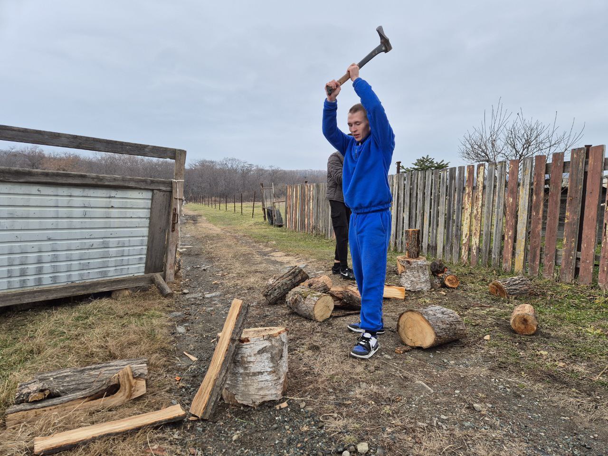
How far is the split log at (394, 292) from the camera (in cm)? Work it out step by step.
Opposite edges: (383, 291), (405, 293)
Real size ≈ 28.9 cm
Size in the image = √((405 - 383)² + (293 - 291)²) = 22 px
Focal length ≈ 340 px
Depth = focal length × real size / size in the image = 340 × 28.9 / 22 = 446.6 cm
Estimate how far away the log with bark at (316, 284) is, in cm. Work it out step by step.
Opposite edges: (300, 283), (330, 289)
Real size ≈ 35.4 cm
Size in the image = √((330 - 300)² + (289 - 283)²) = 31 px
Depth = focal length × real size / size in the image = 340 × 35.4 / 31 = 388.3 cm
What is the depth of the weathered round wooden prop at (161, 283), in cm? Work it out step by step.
Opposite edges: (152, 273), (169, 296)
Real size ≈ 39.1 cm
Size in the image = √((169 - 152)² + (296 - 273)²) = 29 px
Depth = focal length × real size / size in the image = 340 × 39.1 / 29 = 458.4 cm
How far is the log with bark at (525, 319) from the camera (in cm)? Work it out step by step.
Opposite edges: (524, 303), (524, 334)
Real size ≈ 29.0 cm
Size in the image = 334 - 303 = 31 px
Depth = focal length × real size / size in the image = 340 × 29.0 / 31 = 318.1 cm
